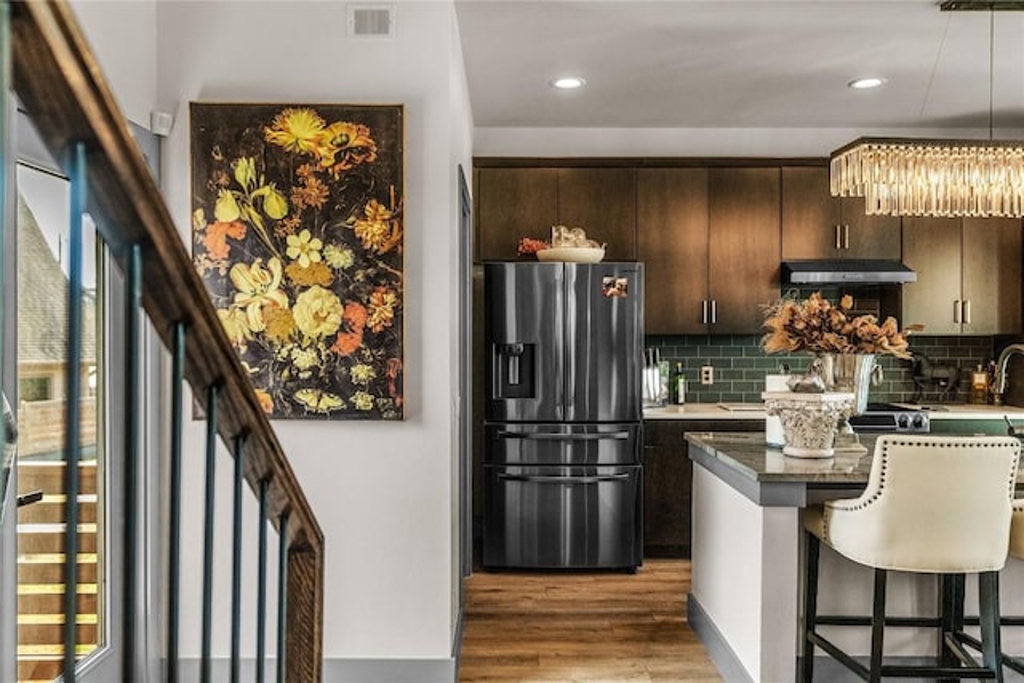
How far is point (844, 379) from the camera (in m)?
3.209
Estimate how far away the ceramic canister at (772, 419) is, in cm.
338.7
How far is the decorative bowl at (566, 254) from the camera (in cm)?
482.4
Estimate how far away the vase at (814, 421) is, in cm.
311.9
